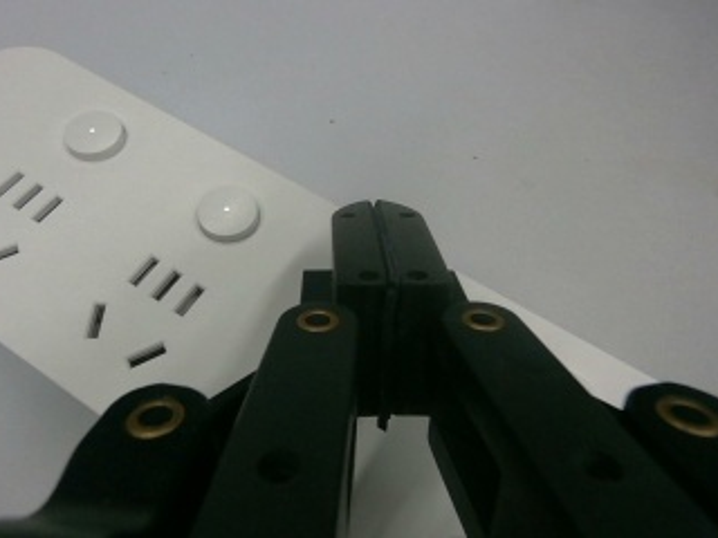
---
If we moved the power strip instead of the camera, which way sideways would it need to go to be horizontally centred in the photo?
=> right
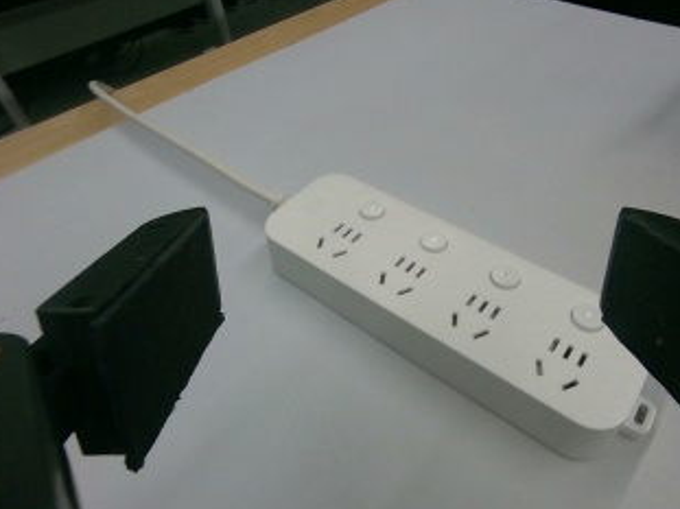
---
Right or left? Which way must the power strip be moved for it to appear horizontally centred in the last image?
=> left
